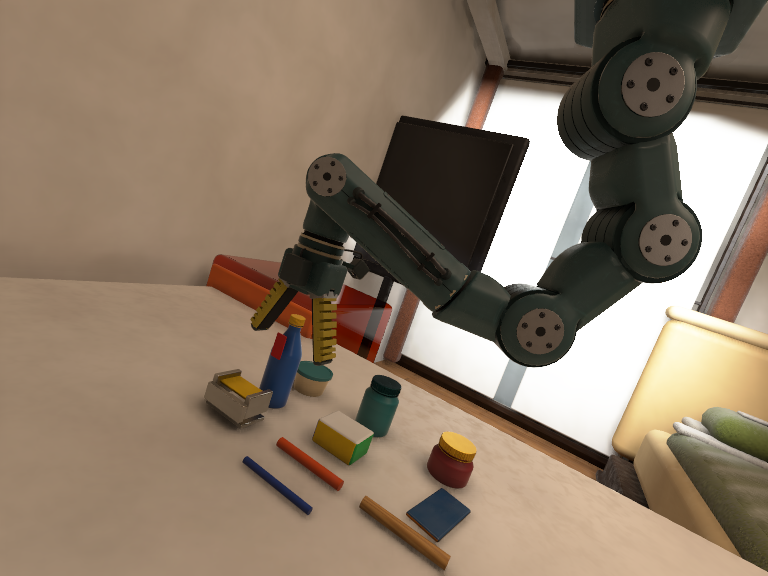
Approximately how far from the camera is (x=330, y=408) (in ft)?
2.918

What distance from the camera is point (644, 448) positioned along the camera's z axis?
2461 millimetres

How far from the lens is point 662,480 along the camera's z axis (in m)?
1.990

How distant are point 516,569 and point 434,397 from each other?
603 mm

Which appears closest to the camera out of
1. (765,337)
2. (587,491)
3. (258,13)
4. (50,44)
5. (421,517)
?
(421,517)

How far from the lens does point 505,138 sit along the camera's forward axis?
7.246ft

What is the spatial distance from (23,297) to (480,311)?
42.58 inches

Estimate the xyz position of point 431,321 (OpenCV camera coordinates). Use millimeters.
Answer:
(442, 312, 3535)

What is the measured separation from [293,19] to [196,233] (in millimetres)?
979

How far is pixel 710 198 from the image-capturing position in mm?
2654

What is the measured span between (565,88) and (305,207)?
2477 millimetres

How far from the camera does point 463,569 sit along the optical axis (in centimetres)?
55.5

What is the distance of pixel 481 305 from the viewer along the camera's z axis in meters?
0.430

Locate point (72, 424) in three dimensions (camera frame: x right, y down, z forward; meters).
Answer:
(-0.469, 0.205, 0.571)

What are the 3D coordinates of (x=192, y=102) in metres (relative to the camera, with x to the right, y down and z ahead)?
(-0.685, -0.663, 1.357)

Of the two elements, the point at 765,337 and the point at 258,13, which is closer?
the point at 258,13

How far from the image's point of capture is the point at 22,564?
0.373 m

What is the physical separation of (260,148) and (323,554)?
158.7 centimetres

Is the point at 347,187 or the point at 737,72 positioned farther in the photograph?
the point at 737,72

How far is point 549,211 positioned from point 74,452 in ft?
10.701

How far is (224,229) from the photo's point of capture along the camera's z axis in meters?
1.662

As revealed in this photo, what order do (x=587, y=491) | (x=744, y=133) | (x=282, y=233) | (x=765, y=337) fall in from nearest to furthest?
(x=587, y=491)
(x=282, y=233)
(x=765, y=337)
(x=744, y=133)
